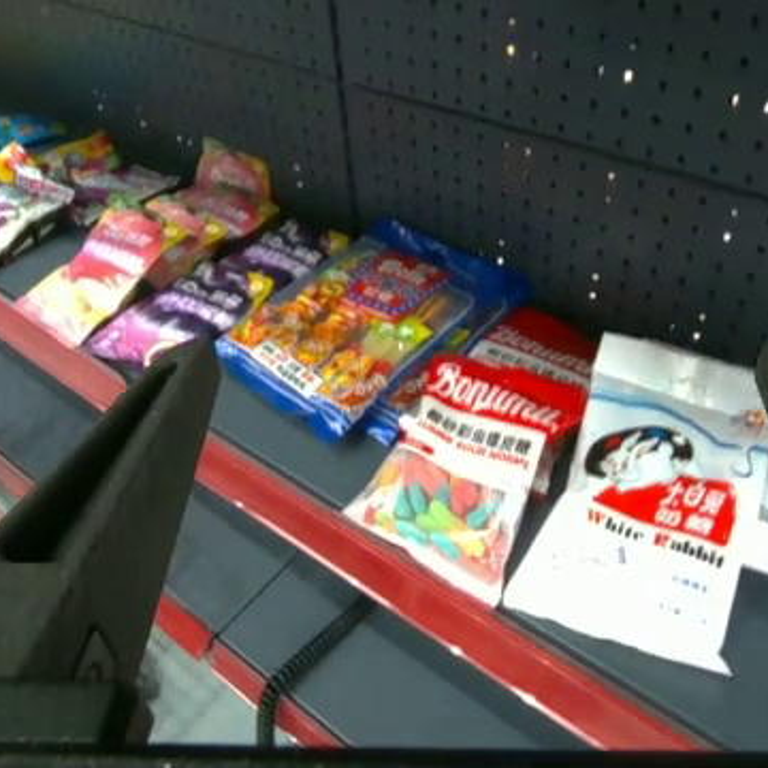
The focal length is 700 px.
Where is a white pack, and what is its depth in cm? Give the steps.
Location: (653, 532)
Endpoints: (621, 641), (717, 360)
Size in the image = √((717 - 621)² + (641 - 360)²) = 297 px
True size ≈ 21.2 cm
Depth = focal length · true size / size in the image = 700 · 21.2 / 297 = 50.0 cm
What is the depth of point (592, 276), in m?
0.627
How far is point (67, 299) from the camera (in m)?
0.686
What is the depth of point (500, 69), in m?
0.558
